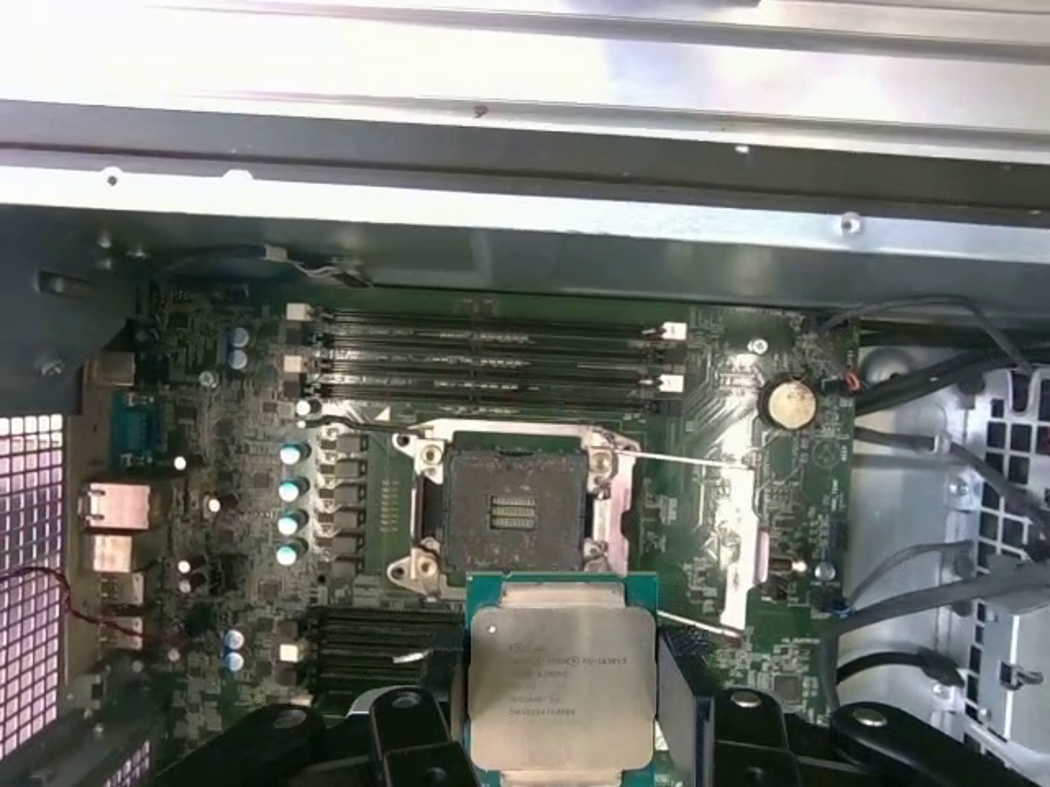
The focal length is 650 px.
Q1. If depth is the z coordinate along the optical axis, pointing away from the lens, is the depth of the round coin battery at pixel [791, 402] higher than that of the cpu at pixel [558, 679]?
(A) no
(B) yes
A1. B

Q2. When swapping the socket at pixel [511, 510] and the round coin battery at pixel [791, 402], which object travels toward the right of the frame: the round coin battery at pixel [791, 402] or the socket at pixel [511, 510]?
(A) the socket
(B) the round coin battery
A2. A

Q3. Drawing a vertical divider line midway between the cpu at pixel [558, 679] and the round coin battery at pixel [791, 402], which side of it is the round coin battery at pixel [791, 402] on, right or left?
(A) right
(B) left
A3. A

